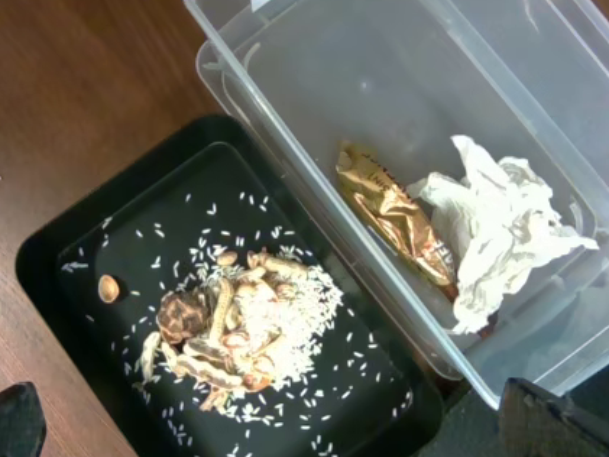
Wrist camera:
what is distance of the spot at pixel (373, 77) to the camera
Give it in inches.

14.7

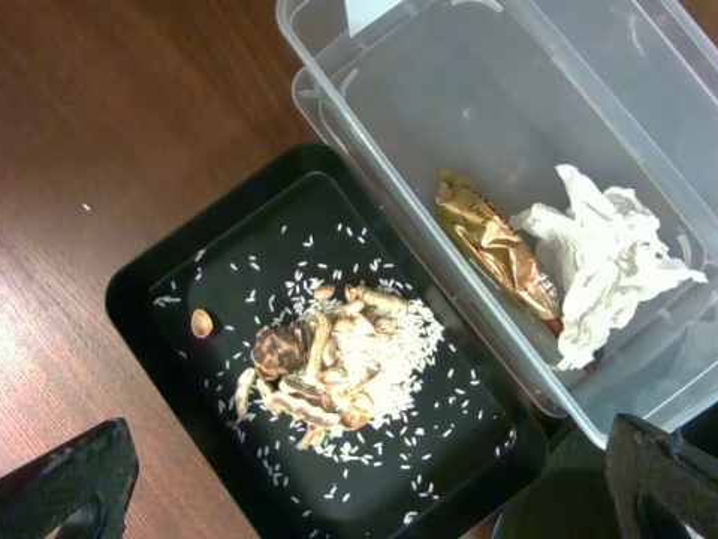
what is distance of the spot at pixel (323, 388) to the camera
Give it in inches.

13.4

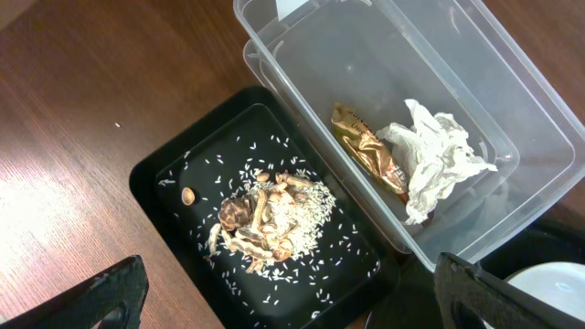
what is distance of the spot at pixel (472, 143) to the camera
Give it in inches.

14.1

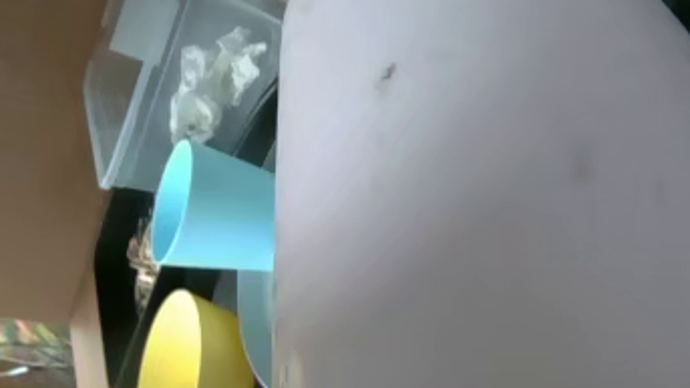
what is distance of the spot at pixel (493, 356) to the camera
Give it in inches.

2.6

